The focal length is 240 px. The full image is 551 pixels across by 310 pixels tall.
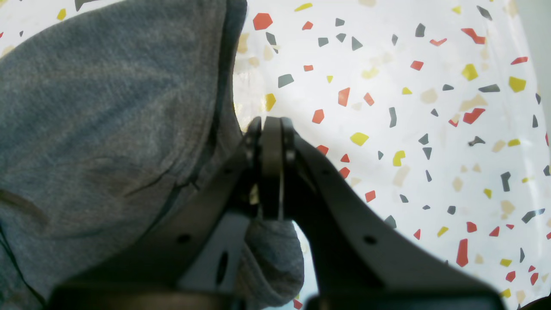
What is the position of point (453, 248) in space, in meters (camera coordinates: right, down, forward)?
(0.138, 0.072, 0.181)

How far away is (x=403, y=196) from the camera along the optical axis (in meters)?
0.179

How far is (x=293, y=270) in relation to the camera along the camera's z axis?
0.148 meters

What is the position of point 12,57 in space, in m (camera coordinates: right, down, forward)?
(-0.158, -0.059, 0.138)

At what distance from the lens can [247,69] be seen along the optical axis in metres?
0.172

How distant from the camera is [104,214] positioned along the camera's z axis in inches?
5.51

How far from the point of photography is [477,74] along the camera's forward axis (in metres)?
0.179

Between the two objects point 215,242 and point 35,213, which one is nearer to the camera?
point 215,242

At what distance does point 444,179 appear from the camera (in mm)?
180

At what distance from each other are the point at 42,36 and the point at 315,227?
20.0 centimetres

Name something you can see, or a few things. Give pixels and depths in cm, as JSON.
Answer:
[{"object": "t-shirt", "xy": [107, 107], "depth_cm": 15.2}]

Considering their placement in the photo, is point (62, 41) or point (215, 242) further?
point (62, 41)

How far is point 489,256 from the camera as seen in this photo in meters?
0.182

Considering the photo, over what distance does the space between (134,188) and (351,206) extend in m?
0.132

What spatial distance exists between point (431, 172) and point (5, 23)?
329 mm

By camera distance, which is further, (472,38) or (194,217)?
(472,38)

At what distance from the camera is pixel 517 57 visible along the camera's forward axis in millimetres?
180

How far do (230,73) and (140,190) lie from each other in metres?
0.097
